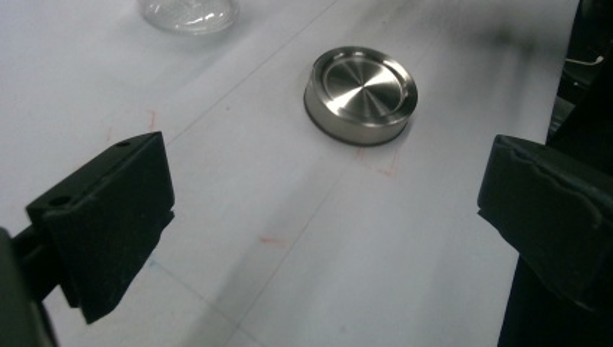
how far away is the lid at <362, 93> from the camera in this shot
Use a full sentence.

The z-distance from the camera to the lid at <362, 93> is 19.9 centimetres.

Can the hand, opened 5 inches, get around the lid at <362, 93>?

Yes

